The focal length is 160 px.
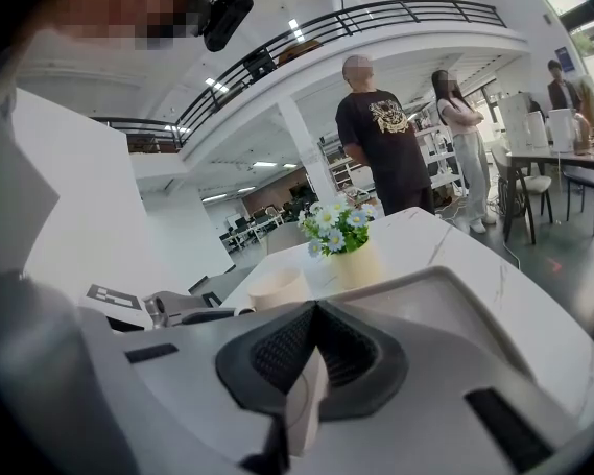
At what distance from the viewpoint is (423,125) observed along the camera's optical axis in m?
1.578

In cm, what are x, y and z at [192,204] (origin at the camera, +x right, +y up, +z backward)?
(-316.3, 96.4, -432.7)

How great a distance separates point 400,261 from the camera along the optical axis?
0.300m

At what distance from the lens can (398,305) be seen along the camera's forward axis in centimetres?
19.6

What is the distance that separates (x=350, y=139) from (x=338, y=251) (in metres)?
0.772

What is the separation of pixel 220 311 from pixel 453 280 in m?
0.333

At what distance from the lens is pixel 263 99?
6.419ft

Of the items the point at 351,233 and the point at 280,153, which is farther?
the point at 280,153

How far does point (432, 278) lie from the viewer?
19.5 centimetres

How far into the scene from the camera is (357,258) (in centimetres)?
27.1

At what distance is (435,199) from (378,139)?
7.113ft

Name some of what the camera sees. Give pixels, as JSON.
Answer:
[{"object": "cup", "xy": [276, 288]}]

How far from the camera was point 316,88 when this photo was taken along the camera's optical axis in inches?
71.22

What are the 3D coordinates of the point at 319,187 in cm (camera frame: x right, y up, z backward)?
(33.2, 73.9, -223.9)

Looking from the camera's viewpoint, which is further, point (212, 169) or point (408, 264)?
point (212, 169)

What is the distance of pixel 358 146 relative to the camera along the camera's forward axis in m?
0.773

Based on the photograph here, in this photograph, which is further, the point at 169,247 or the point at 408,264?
the point at 169,247

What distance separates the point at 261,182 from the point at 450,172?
543.8 centimetres
